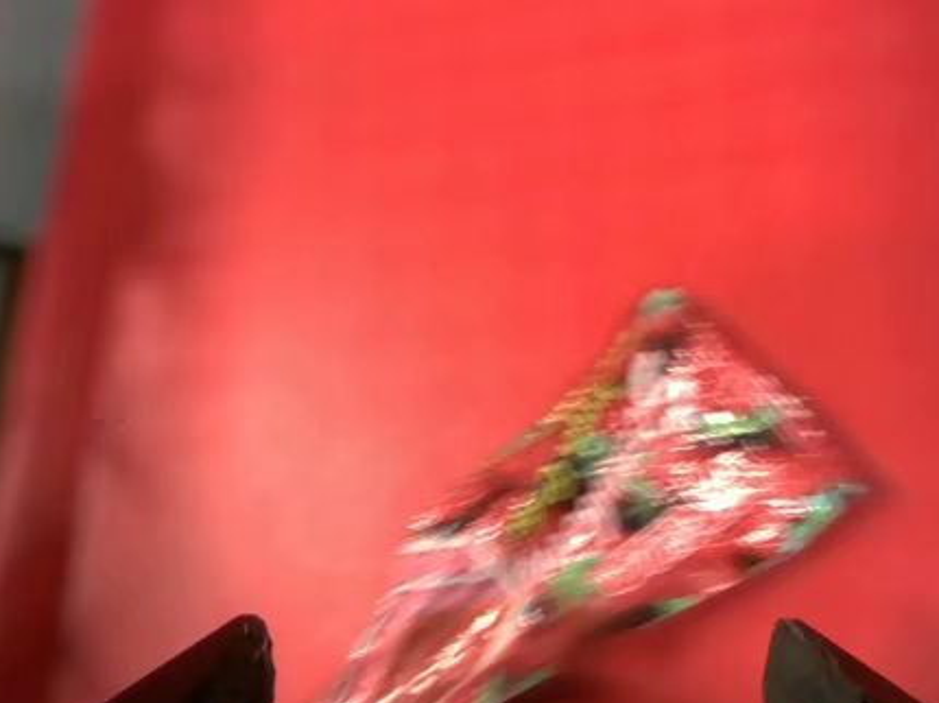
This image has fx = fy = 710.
(1) how far the crinkled red-and-white snack wrapper at <678, 479> from gripper fingers
[A] 1.4 centimeters [B] 3.7 centimeters [C] 6.0 centimeters [D] 2.3 centimeters
Solution: [C] 6.0 centimeters
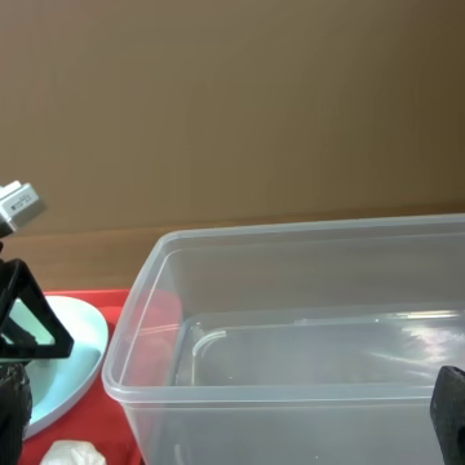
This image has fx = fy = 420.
(2) how far the plate at <82, 318> from gripper fingers
[A] 33.9 centimeters [B] 47.5 centimeters [C] 24.1 centimeters
Solution: [A] 33.9 centimeters
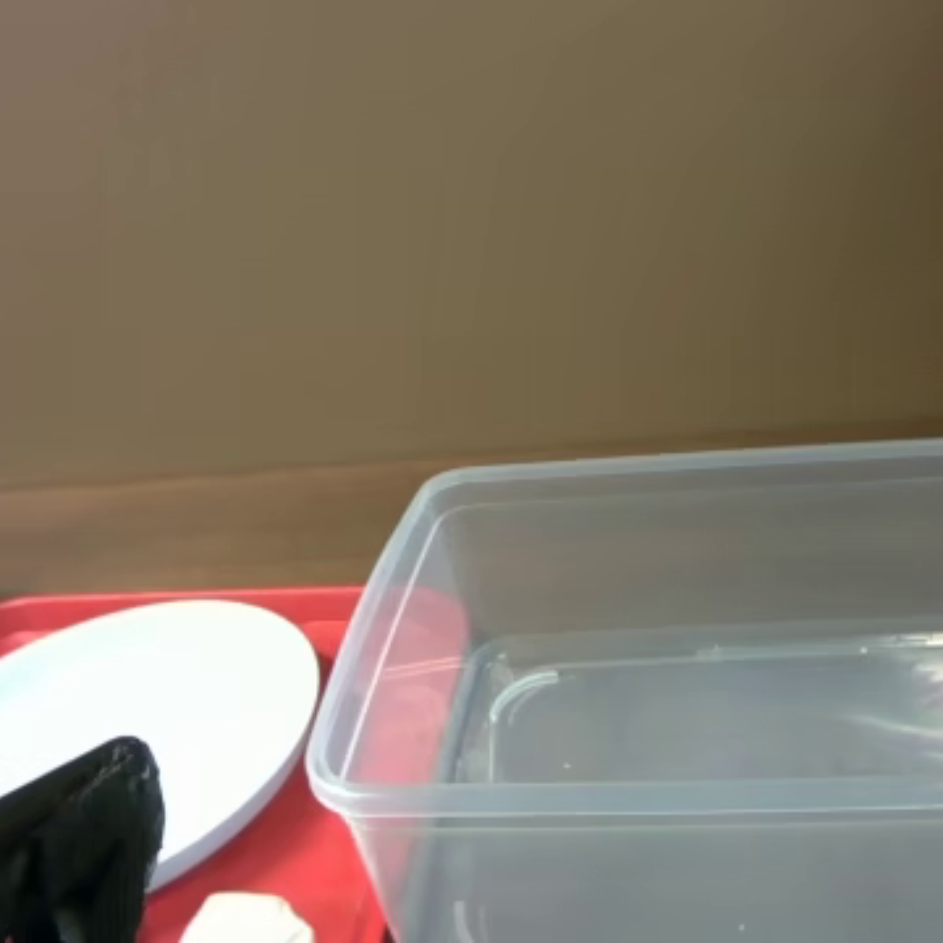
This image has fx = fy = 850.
(3) how far the plate at <189, 671> from gripper fingers
[A] 20.1 centimeters [B] 36.0 centimeters [C] 64.5 centimeters [D] 11.3 centimeters
Solution: [B] 36.0 centimeters
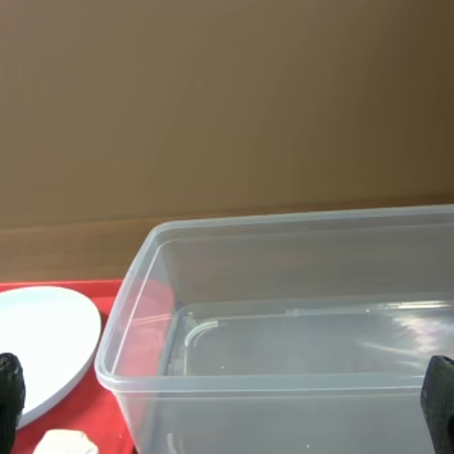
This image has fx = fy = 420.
(4) how far the red tray at <86, 413> from gripper fingers
[A] 26.4 centimeters [B] 5.9 centimeters [C] 56.0 centimeters [D] 12.4 centimeters
Solution: [A] 26.4 centimeters
